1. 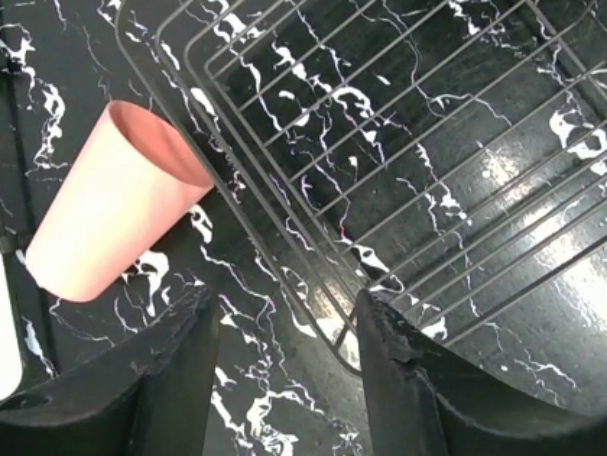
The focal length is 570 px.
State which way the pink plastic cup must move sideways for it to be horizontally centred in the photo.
right
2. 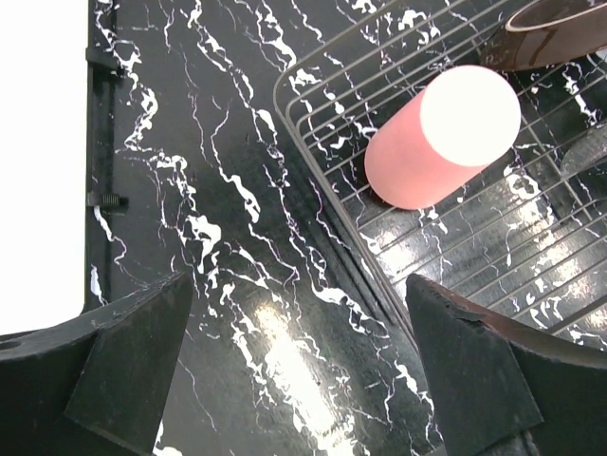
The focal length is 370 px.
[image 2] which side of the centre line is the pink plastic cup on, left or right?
right
